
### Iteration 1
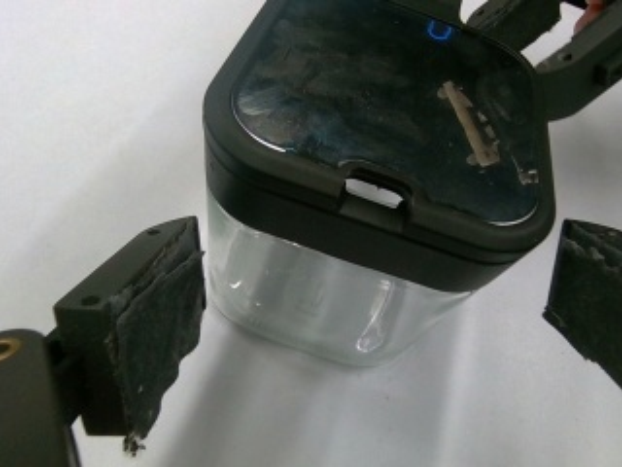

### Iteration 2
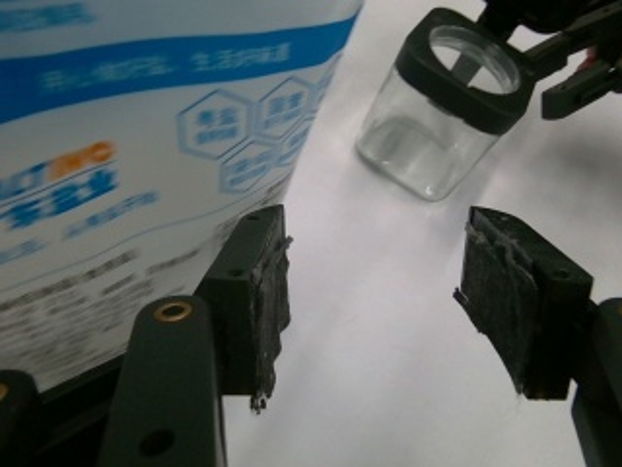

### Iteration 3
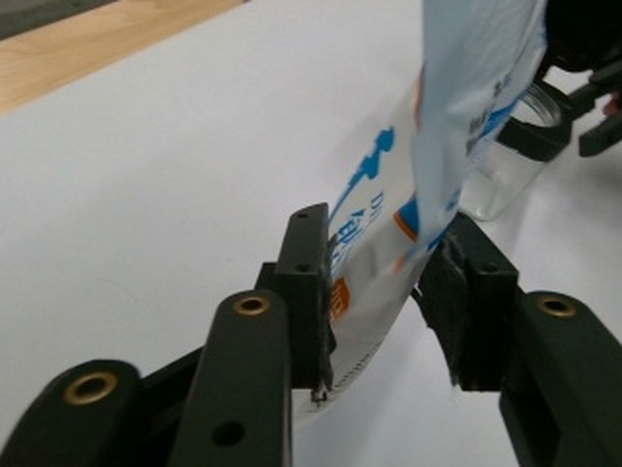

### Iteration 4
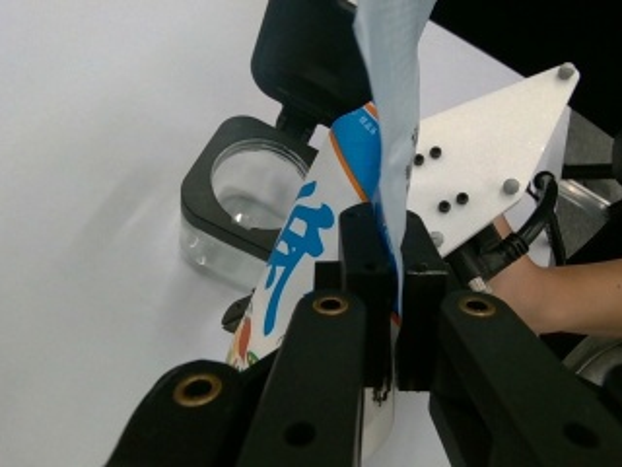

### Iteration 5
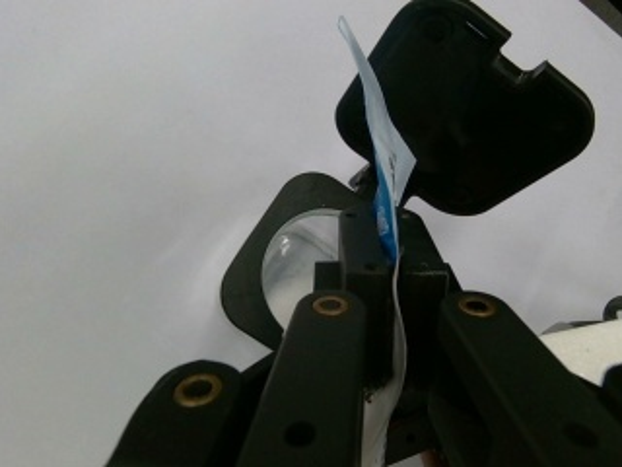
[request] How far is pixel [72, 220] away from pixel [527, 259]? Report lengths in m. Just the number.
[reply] 0.290
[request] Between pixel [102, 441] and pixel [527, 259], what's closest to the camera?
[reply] pixel [102, 441]
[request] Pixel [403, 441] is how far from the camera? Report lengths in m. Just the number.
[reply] 0.139
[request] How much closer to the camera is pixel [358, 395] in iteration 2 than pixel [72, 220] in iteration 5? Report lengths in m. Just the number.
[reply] 0.035
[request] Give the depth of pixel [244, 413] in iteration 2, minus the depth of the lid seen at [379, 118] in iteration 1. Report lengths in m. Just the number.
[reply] 0.090
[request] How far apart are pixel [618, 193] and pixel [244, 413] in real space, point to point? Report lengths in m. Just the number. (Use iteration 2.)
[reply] 0.348
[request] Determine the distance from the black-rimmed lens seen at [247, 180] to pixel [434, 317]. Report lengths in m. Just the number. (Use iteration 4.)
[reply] 0.254
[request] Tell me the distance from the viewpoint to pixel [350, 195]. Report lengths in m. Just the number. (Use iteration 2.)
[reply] 0.258
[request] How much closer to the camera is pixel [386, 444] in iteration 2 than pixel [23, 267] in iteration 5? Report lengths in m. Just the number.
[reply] 0.035
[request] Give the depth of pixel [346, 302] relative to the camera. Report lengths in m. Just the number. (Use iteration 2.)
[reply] 0.219
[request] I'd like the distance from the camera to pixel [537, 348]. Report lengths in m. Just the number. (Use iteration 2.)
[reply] 0.075
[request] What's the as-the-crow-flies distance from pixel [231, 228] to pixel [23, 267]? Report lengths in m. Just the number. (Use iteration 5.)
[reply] 0.106
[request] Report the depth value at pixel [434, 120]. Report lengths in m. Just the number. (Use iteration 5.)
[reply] 0.146
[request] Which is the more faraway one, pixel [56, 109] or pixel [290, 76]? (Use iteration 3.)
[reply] pixel [290, 76]
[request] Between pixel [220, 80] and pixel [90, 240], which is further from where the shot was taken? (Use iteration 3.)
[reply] pixel [220, 80]
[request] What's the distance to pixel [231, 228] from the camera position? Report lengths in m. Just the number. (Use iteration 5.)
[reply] 0.249
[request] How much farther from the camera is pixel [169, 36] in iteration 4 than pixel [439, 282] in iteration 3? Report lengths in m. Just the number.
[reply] 0.267
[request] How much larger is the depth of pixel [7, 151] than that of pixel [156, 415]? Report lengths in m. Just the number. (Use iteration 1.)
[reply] 0.090
